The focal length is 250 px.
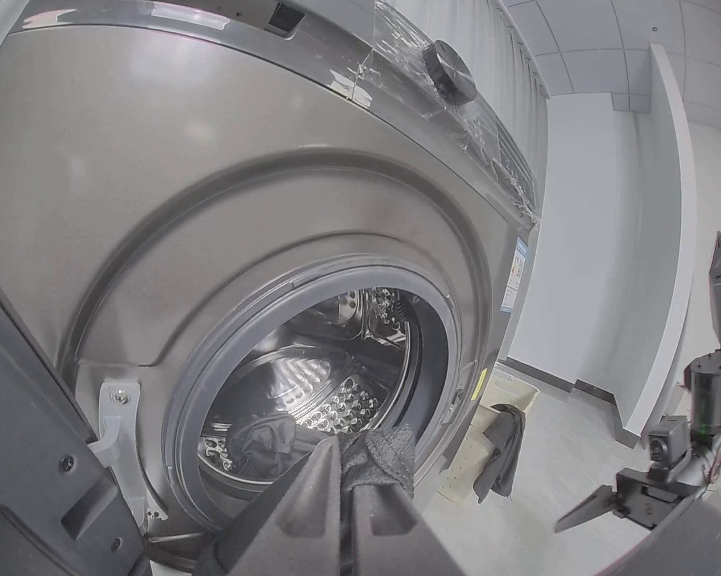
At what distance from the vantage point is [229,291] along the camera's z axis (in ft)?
0.428

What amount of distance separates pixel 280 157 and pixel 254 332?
0.098 metres

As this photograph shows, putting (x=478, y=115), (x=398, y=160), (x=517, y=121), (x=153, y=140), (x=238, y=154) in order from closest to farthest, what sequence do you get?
(x=153, y=140), (x=238, y=154), (x=398, y=160), (x=478, y=115), (x=517, y=121)

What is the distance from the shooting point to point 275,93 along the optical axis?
0.109m

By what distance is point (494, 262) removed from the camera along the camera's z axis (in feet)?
0.969

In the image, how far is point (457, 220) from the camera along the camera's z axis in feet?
0.763

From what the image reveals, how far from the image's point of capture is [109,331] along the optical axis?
3.59 inches

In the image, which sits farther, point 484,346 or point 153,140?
point 484,346

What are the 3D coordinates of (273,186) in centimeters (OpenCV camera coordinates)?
(-4.8, -5.8, 13.2)

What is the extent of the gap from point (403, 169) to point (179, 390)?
0.679 feet

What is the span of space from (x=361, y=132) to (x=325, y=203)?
51mm

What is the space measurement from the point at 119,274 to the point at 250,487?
28.3cm

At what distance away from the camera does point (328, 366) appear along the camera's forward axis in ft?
1.877

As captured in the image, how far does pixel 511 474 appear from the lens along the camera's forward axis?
0.507 meters

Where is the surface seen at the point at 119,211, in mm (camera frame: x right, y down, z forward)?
(-103, -36, 80)

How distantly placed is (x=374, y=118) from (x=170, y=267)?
15.0 centimetres

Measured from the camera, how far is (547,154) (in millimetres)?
2093

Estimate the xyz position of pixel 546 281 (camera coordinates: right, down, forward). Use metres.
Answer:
(1.744, -0.086, 2.088)

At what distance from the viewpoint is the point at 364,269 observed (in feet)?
0.585

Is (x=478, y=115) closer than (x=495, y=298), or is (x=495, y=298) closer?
(x=478, y=115)

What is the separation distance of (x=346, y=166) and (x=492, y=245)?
207 millimetres

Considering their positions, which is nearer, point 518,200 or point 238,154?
point 238,154

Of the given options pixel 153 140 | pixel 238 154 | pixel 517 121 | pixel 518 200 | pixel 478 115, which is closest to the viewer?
pixel 153 140
